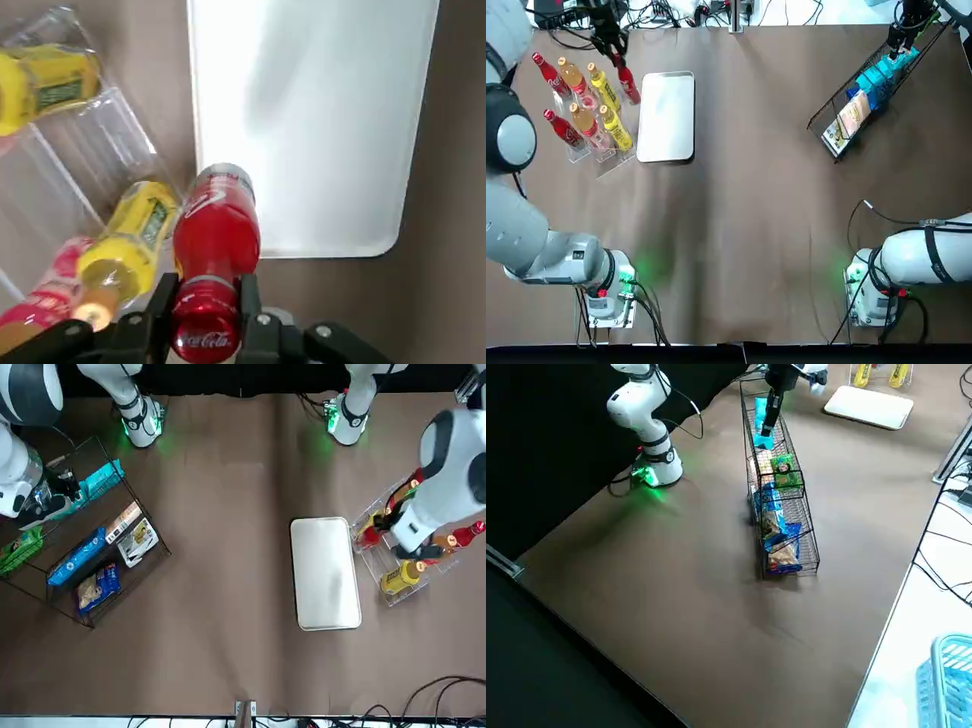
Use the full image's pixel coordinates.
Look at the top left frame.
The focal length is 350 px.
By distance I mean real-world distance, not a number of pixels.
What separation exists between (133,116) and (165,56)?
0.08 m

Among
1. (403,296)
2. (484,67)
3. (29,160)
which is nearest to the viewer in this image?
(484,67)

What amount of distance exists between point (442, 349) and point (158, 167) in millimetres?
528

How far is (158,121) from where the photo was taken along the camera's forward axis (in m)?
0.42

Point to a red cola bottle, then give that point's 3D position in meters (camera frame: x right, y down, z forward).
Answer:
(219, 220), at (-0.012, 0.020, 0.179)

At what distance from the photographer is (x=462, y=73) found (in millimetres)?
404

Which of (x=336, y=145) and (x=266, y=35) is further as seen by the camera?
(x=336, y=145)

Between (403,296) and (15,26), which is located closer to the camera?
(15,26)

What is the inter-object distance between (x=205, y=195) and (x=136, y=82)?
10.17 inches

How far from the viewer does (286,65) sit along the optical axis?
1.303ft

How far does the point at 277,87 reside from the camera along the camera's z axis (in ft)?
1.33

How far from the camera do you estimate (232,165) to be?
0.938 ft

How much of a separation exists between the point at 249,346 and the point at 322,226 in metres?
0.40

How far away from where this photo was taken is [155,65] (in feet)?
1.30

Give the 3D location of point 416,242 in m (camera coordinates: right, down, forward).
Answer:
(0.240, 0.083, 0.487)

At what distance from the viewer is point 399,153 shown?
1.439 ft

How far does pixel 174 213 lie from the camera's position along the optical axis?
434 mm

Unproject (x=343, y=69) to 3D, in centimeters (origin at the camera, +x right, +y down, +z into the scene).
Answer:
(11.5, -13.0, 40.0)
